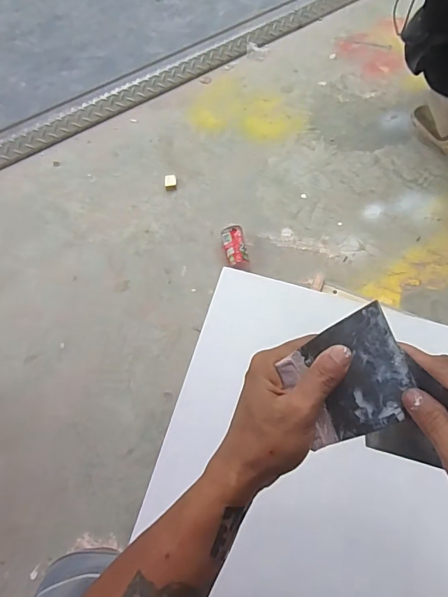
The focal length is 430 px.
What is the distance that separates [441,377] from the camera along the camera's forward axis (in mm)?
321

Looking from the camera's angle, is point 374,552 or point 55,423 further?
point 55,423

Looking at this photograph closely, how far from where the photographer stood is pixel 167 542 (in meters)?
0.32

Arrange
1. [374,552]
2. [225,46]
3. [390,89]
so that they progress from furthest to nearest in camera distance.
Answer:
[225,46], [390,89], [374,552]

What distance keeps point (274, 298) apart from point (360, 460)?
0.917ft

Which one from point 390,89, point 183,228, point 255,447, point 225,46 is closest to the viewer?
point 255,447

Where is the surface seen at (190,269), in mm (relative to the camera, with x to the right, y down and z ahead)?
(-80, -73, 1046)

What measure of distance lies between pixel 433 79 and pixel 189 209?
685 mm

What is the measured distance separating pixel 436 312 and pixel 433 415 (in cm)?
68.1

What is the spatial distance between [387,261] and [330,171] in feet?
1.05

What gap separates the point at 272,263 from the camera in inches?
40.68

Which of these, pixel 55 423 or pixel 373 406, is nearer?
pixel 373 406

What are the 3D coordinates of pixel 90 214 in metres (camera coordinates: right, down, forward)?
(-0.361, -0.230, 1.178)

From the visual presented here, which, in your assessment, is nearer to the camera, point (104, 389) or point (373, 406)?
point (373, 406)

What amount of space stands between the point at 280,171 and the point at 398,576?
0.94 meters

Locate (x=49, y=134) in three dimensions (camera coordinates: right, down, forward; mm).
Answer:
(-533, -507, 1323)

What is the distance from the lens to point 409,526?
601 millimetres

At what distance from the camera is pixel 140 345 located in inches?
38.17

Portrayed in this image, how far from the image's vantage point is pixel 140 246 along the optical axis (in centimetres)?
110.3

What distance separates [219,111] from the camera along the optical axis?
132.4 centimetres

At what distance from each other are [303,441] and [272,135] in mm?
1110

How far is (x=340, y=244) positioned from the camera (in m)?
1.03

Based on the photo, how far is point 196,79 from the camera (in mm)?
1406
